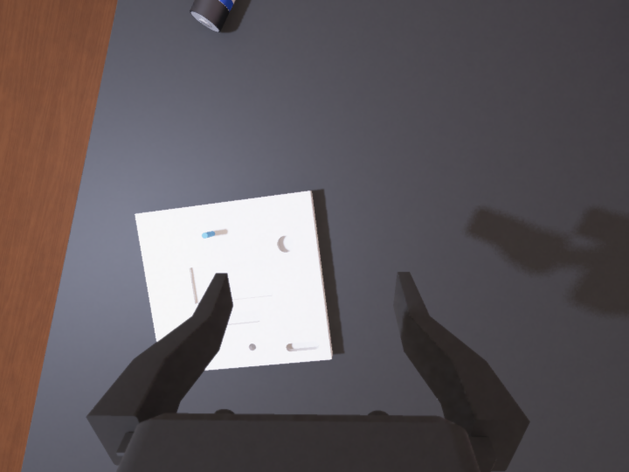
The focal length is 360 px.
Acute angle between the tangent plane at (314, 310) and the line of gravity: 90°
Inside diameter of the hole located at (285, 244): 1.4 centimeters
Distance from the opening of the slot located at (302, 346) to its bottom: 0.6 centimeters
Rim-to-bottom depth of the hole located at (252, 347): 0.6 centimeters
